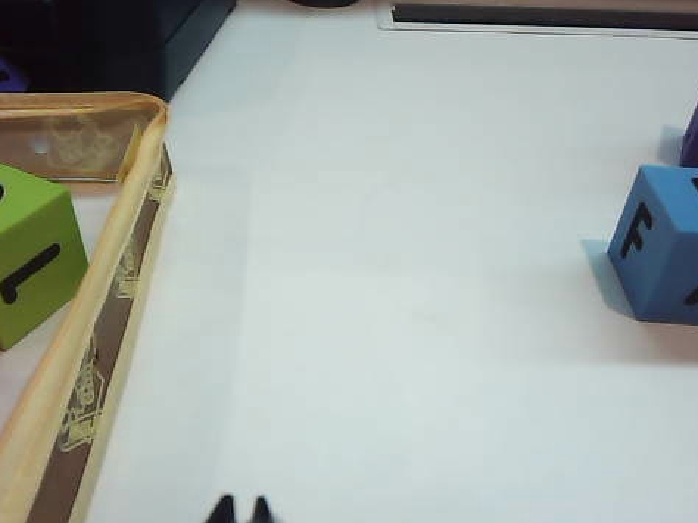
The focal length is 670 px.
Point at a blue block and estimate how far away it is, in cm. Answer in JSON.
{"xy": [688, 242], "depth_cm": 26.9}
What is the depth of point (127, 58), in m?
0.406
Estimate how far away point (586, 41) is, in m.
0.563
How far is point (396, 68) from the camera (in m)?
0.515
